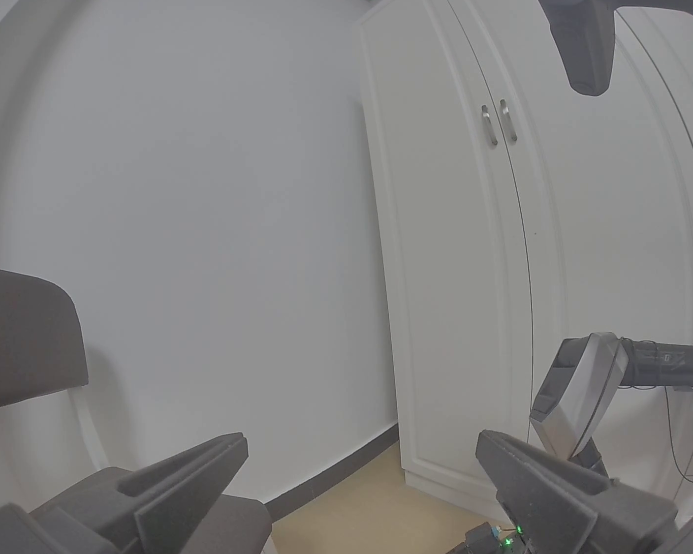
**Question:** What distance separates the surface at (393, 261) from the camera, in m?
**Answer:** 0.733 m

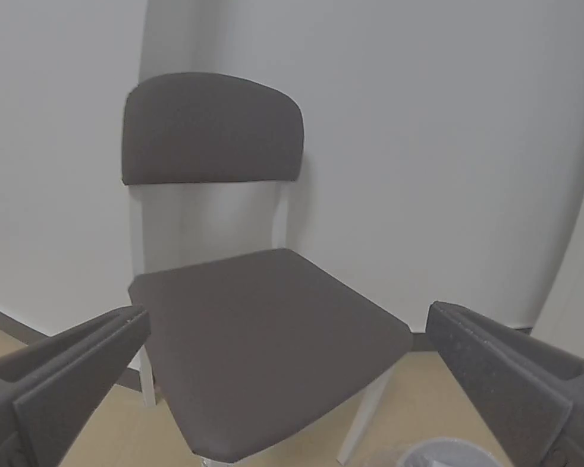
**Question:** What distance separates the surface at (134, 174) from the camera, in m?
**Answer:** 0.469 m

